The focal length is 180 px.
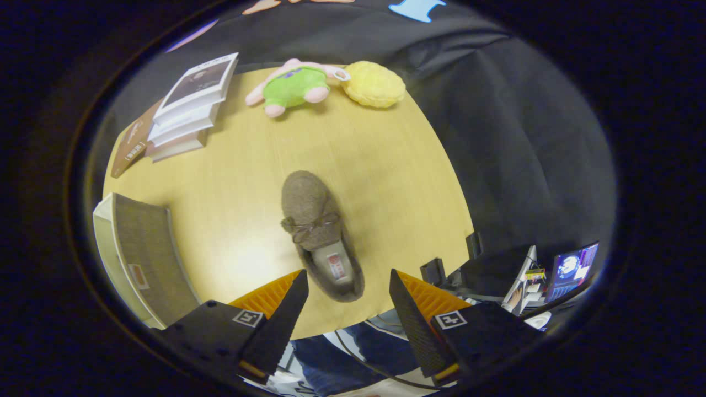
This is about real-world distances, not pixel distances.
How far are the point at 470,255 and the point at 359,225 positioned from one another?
0.335m

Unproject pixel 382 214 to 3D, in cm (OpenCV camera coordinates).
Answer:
(4.9, 2.1, 34.9)

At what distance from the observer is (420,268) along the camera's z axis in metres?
0.349

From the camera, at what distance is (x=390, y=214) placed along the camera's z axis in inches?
13.96

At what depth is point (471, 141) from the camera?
2.388 ft

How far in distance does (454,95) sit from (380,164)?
2.380 feet

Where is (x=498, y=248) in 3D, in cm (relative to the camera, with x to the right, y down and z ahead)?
(92.5, 32.7, 88.5)

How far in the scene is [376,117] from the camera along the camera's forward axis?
1.356 feet

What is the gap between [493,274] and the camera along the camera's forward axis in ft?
3.213

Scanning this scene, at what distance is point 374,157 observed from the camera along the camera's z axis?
0.378 m

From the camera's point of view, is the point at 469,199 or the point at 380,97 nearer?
the point at 380,97

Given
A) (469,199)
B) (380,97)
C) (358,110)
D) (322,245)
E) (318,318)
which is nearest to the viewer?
(322,245)

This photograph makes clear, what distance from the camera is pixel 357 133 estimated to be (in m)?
0.381

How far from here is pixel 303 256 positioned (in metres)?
0.242

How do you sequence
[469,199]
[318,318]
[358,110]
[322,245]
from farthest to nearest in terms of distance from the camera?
[469,199]
[358,110]
[318,318]
[322,245]

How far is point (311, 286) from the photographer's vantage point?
0.274 m

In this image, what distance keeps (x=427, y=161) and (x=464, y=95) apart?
0.604 m

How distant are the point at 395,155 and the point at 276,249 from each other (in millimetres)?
335

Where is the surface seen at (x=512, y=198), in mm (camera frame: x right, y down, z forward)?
(801, -40, 674)

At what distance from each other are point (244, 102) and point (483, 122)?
3.064ft

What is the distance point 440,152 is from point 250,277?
0.564 m

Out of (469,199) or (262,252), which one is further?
(469,199)

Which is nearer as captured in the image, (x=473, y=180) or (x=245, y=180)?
(x=245, y=180)
